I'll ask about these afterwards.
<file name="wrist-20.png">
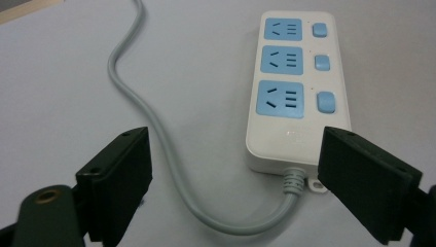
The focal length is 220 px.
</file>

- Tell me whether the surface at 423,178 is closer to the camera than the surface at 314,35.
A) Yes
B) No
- A
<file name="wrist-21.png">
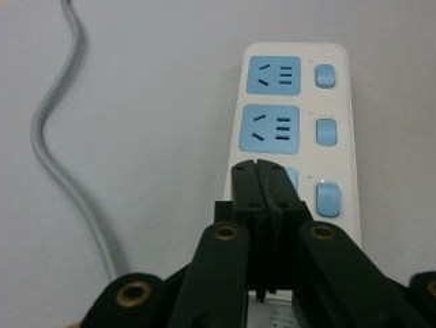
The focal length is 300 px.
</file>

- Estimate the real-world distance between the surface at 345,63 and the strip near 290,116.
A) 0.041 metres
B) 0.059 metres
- B
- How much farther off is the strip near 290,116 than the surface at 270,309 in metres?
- 0.025 metres
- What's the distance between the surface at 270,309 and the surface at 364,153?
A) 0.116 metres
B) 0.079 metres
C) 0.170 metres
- A
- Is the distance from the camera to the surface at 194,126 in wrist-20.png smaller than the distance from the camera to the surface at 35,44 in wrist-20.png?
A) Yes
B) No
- A
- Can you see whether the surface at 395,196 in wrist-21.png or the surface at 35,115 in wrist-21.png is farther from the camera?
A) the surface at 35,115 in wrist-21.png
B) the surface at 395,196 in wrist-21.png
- A
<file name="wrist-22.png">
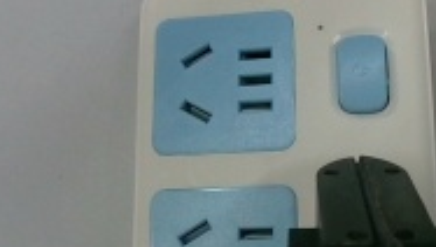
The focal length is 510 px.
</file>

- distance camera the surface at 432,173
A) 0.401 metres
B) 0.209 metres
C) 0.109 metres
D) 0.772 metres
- C
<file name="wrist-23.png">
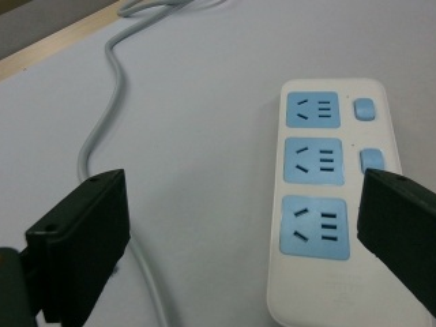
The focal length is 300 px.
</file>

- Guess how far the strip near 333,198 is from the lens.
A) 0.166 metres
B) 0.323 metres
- A
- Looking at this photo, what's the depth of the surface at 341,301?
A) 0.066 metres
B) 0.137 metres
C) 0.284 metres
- B
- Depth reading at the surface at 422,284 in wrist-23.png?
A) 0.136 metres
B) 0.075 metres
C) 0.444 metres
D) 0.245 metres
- B
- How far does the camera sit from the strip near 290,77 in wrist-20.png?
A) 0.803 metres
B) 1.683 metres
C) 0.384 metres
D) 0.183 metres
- D
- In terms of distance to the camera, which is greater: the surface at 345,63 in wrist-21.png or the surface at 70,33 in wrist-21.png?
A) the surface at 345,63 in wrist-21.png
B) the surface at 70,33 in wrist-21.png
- B
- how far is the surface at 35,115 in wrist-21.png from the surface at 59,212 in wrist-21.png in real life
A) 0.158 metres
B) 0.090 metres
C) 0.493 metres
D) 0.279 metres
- B
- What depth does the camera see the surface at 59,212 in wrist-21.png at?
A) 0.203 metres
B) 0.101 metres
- A
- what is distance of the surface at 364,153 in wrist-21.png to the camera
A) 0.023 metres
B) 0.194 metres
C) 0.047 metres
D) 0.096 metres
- B
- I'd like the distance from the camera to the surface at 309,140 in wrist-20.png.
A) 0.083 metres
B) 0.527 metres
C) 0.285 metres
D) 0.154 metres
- D
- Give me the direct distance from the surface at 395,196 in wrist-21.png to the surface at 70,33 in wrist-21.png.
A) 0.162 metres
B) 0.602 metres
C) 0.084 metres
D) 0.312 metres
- D
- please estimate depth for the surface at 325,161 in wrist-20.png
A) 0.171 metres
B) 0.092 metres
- B
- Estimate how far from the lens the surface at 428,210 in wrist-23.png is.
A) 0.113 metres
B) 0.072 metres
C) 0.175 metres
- B
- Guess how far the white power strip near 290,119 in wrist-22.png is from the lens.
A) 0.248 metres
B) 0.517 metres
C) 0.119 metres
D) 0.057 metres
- C
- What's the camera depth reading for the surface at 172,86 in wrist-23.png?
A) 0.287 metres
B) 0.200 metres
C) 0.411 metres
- A
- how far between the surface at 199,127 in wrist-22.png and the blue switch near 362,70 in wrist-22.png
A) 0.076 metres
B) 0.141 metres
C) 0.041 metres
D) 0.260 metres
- C
